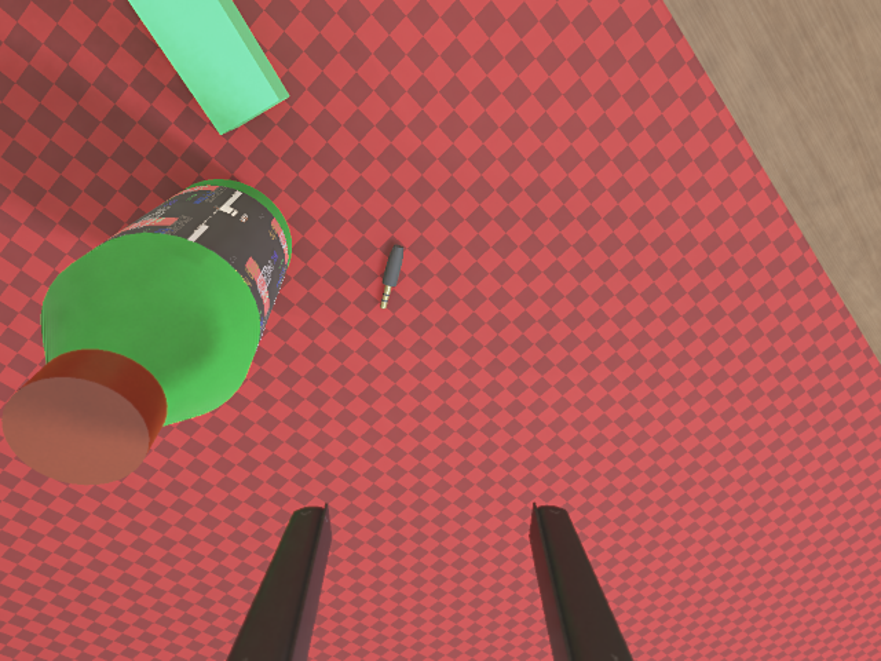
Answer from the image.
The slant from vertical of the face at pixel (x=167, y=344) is 29°.
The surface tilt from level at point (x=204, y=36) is 0°.
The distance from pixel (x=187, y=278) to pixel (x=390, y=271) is 12.5 centimetres.
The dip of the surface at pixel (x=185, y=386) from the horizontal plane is 61°.
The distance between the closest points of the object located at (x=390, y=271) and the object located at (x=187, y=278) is 4.6 centimetres.
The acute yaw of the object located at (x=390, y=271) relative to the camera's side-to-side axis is 74°.
